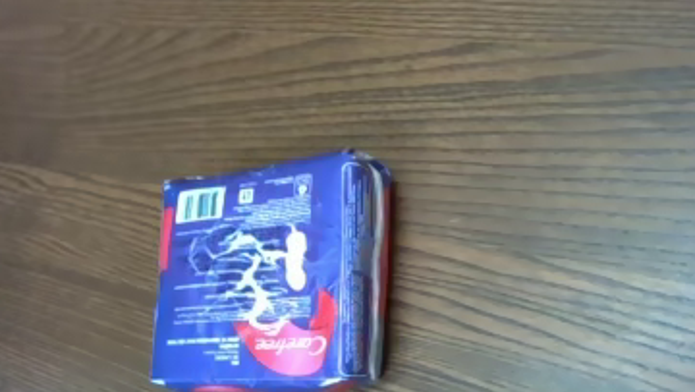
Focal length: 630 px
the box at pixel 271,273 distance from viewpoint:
324 mm
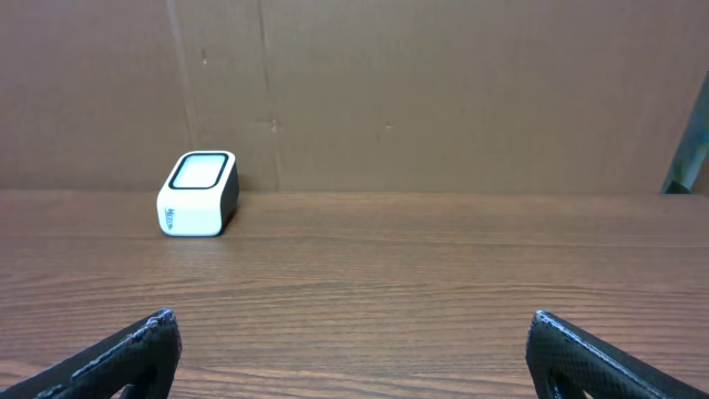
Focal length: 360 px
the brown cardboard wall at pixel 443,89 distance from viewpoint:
569 mm
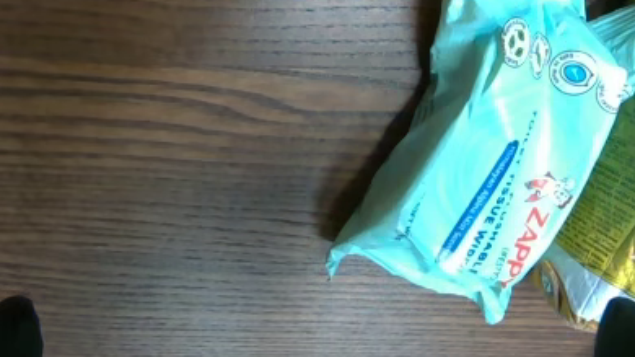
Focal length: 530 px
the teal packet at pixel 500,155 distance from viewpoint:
169 mm
